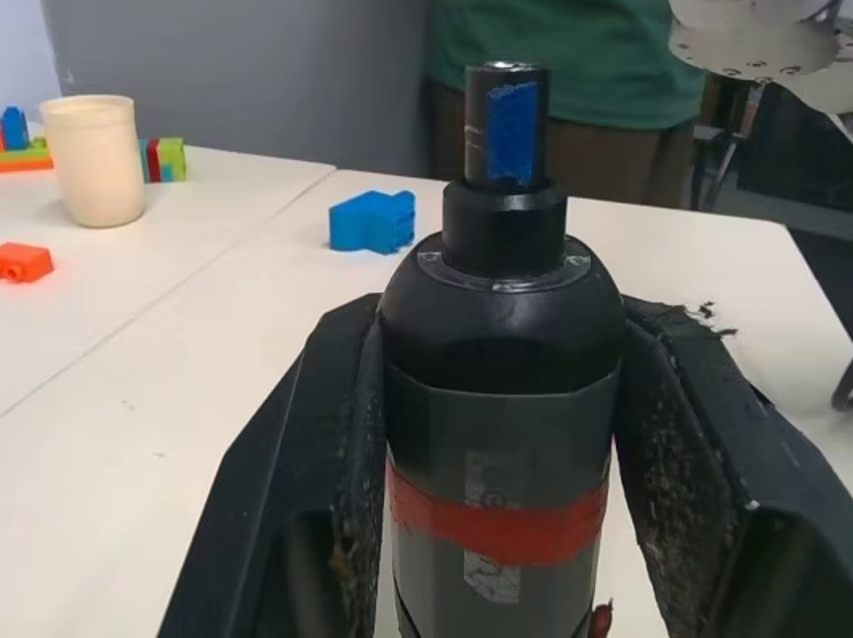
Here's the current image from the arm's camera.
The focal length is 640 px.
| the blue block seen at (372, 221) span across | 6 cm |
